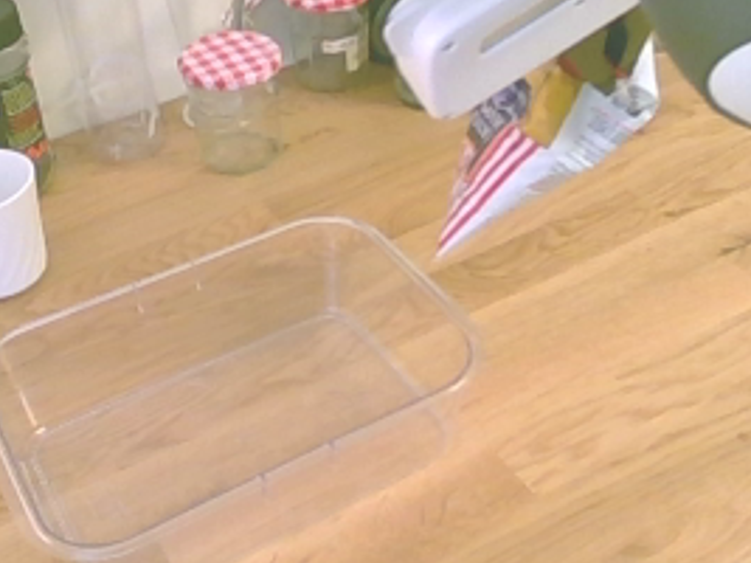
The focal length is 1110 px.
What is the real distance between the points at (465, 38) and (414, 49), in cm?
2.2
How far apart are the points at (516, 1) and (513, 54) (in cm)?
3.9
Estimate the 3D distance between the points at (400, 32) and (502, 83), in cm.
6.8
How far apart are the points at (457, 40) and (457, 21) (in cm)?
1.0
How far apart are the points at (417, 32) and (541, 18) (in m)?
0.058
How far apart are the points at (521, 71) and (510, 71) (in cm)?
0.8
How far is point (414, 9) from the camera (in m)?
0.445
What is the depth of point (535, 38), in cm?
47.9
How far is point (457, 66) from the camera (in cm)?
46.7
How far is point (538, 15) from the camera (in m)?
0.470
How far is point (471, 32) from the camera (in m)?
0.449
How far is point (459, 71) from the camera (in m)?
0.472
